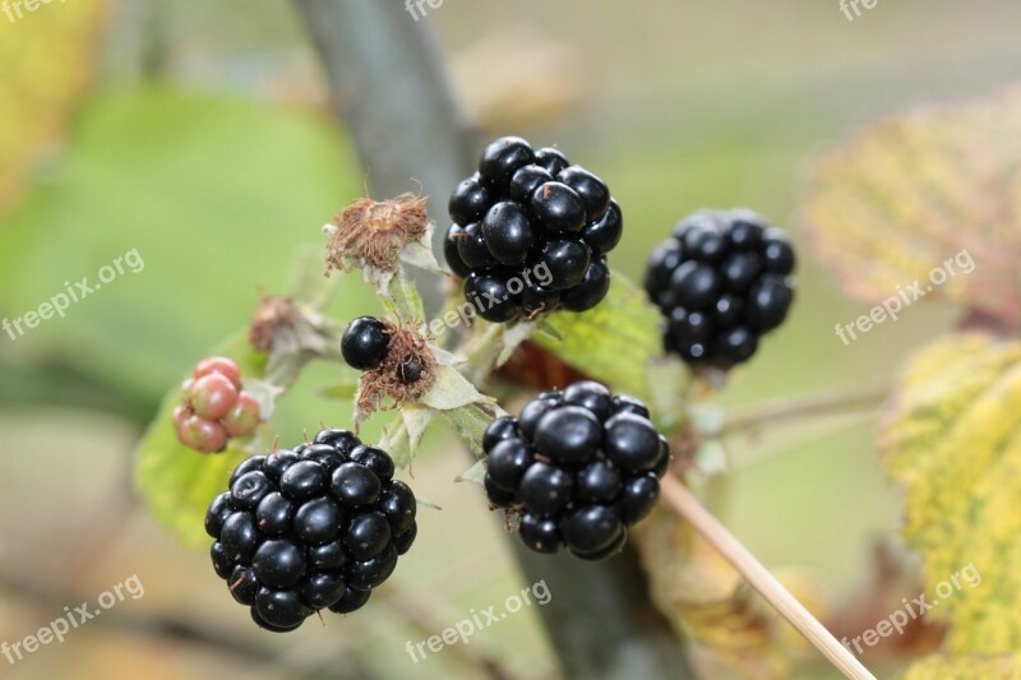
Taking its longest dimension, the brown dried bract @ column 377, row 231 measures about 0.011 m.
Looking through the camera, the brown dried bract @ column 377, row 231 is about 0.147 m away.
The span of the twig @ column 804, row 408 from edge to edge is 0.002 m.
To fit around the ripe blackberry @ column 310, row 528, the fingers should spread 0.017 m.
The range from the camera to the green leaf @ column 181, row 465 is 0.172 m.
